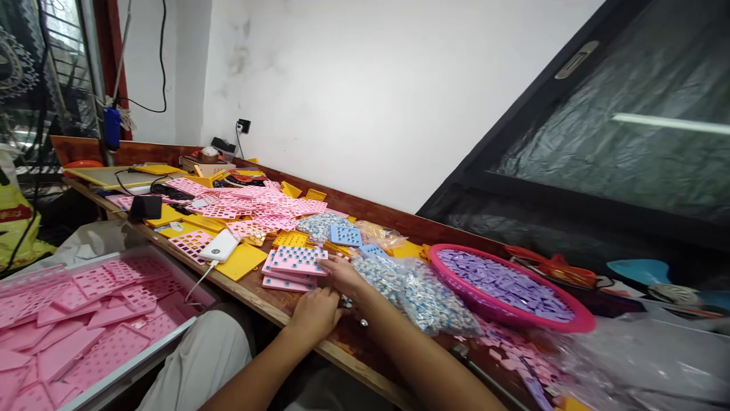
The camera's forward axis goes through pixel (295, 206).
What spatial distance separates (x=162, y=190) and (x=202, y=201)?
16.7 cm

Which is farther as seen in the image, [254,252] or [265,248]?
[265,248]

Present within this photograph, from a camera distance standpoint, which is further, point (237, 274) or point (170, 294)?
point (170, 294)

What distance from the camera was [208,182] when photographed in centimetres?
78.5

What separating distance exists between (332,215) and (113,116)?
0.939 meters

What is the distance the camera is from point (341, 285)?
383 mm

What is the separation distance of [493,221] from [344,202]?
2.274 feet

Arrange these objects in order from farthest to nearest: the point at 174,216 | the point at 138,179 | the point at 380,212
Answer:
the point at 380,212 > the point at 138,179 > the point at 174,216

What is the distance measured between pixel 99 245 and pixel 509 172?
66.25 inches

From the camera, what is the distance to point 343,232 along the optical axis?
70.1 cm

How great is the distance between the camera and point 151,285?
60.5 centimetres

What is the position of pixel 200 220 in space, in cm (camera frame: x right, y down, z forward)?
(-31.7, 6.3, 60.6)

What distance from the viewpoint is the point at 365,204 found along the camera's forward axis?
88.3 cm

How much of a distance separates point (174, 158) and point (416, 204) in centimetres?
134.4

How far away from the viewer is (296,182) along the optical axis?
3.281 ft

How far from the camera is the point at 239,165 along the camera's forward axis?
3.709 feet

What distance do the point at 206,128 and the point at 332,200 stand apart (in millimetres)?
949

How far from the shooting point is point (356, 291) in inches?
13.93

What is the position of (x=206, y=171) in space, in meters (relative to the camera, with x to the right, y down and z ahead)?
(-0.488, -0.254, 0.995)

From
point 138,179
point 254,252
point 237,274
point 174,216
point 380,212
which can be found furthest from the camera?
point 380,212

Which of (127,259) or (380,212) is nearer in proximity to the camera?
(127,259)

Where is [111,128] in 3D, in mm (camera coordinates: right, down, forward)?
(-669, -378, 660)

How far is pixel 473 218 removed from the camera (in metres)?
0.892
